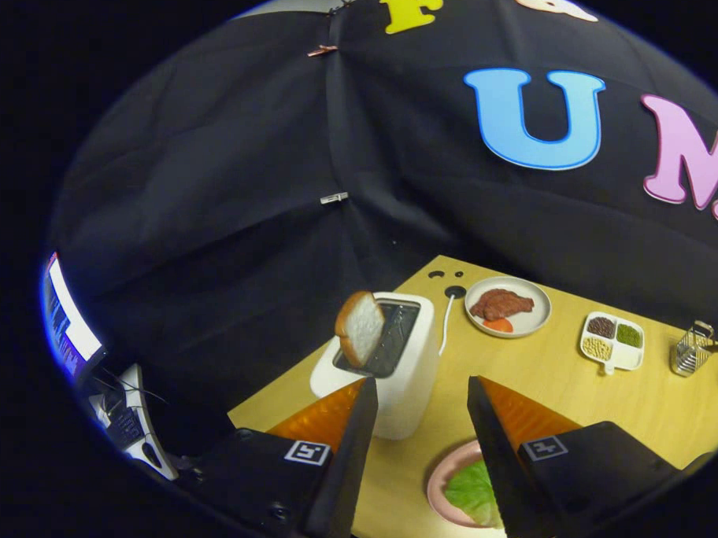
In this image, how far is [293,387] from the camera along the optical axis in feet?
1.44

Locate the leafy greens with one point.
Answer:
(473,492)

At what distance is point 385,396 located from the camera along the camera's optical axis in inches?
9.31

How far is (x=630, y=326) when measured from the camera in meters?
0.30

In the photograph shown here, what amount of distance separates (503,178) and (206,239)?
2.550 feet

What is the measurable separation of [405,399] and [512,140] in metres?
0.60

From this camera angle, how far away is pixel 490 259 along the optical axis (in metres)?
0.66

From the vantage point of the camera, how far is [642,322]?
0.30m

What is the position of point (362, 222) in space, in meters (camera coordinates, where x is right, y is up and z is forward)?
(0.008, 0.191, 0.912)

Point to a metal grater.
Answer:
(690, 351)

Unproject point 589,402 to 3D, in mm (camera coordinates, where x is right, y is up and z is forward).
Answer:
(358, -256, 237)

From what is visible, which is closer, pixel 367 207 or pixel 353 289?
pixel 367 207

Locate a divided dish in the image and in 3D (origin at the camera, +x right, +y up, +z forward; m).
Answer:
(611, 342), at (0.472, -0.163, 0.296)

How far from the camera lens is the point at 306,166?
740mm

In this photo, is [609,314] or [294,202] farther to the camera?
[294,202]

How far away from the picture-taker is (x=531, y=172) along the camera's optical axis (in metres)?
0.44

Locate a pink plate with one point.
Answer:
(438, 478)

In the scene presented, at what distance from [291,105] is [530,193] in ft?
2.41

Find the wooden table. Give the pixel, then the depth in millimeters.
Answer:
(582, 388), 265 millimeters

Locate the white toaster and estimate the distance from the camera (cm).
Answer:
[405,382], 24.8 cm

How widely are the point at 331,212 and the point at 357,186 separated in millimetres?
133

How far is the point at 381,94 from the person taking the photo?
59.4cm

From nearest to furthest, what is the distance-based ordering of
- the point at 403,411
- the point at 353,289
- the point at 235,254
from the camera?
the point at 403,411 < the point at 235,254 < the point at 353,289
